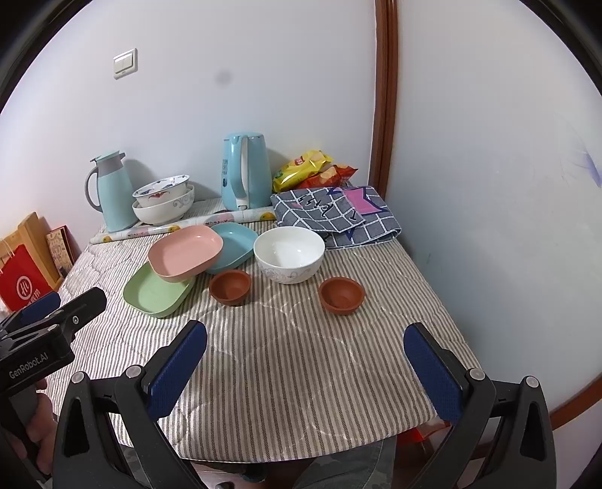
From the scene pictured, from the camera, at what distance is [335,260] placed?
0.464 m

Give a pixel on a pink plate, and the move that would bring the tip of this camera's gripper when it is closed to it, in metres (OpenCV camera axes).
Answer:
(184, 252), offset (-0.244, -0.045, 0.293)

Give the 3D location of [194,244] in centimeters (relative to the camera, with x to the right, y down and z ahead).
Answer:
(-22.8, -2.5, 43.9)

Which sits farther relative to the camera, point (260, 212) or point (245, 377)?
point (260, 212)

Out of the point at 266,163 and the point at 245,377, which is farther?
the point at 266,163

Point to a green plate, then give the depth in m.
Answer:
(156,291), 0.376 m

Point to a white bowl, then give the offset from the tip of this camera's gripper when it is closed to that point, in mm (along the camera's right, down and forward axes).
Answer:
(289, 257), offset (-32, -34, 314)

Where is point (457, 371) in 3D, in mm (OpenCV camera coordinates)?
(57, 43, 66)

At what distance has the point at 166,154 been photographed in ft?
1.919

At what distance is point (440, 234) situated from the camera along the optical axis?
51.8 centimetres

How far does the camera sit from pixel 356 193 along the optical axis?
56.7cm

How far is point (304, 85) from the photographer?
558mm

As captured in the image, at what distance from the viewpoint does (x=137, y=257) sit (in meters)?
0.459

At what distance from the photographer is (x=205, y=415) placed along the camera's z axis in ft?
0.733

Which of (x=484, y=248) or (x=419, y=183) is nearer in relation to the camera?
(x=484, y=248)

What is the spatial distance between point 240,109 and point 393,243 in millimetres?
570

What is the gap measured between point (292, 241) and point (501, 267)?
42.4 centimetres

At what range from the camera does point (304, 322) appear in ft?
1.137

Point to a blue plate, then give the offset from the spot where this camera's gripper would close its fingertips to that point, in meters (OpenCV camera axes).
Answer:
(235, 244), offset (-0.153, -0.062, 0.361)

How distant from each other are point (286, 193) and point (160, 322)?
15.82 inches

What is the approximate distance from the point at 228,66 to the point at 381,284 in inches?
27.83
